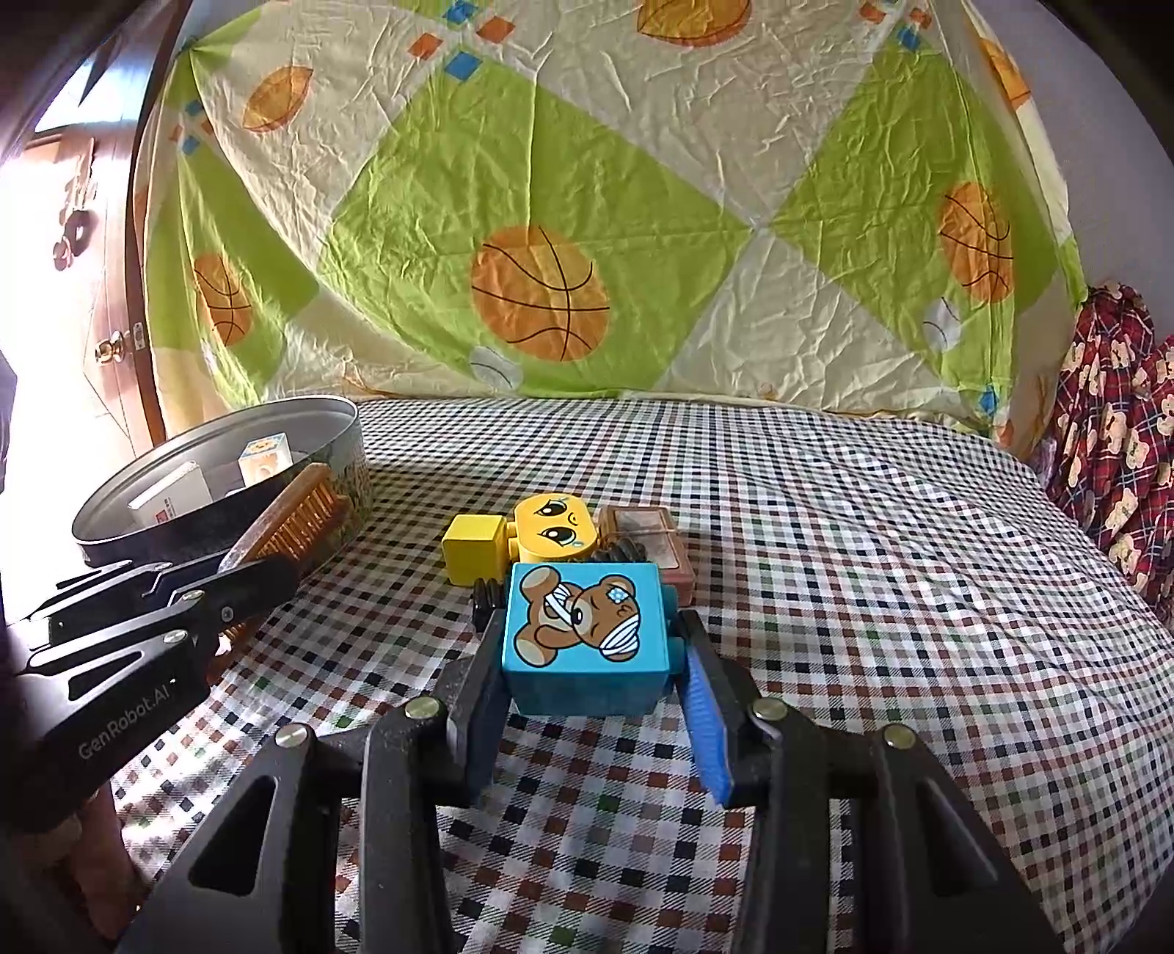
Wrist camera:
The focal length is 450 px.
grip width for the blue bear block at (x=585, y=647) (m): 0.037
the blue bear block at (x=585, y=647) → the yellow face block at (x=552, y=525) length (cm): 12.6
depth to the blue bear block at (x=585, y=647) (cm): 9.7
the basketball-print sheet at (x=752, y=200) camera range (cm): 37.3
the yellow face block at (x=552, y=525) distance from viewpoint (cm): 22.0
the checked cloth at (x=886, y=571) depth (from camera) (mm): 225
